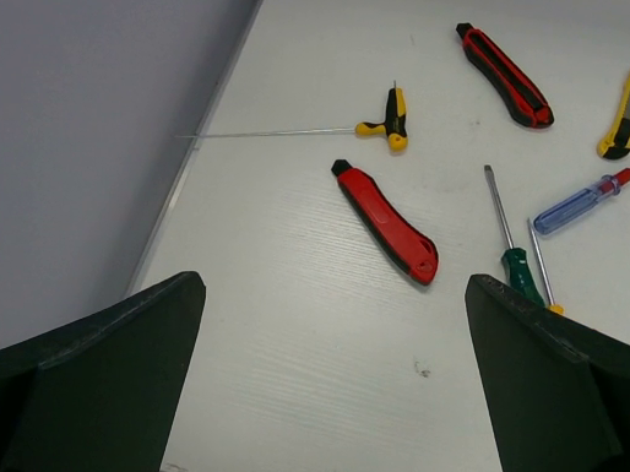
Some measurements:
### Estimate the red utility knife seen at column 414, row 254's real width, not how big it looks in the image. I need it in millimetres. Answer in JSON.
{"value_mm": 32}

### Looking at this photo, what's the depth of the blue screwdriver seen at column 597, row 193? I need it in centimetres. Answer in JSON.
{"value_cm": 47.9}

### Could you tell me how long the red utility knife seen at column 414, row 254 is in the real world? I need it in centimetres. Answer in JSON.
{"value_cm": 15.4}

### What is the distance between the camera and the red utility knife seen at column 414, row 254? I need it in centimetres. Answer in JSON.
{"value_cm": 45.3}

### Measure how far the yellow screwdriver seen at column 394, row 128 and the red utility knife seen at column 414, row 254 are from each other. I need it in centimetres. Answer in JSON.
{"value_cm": 14.2}

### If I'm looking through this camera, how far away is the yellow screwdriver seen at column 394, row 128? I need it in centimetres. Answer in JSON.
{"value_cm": 50.7}

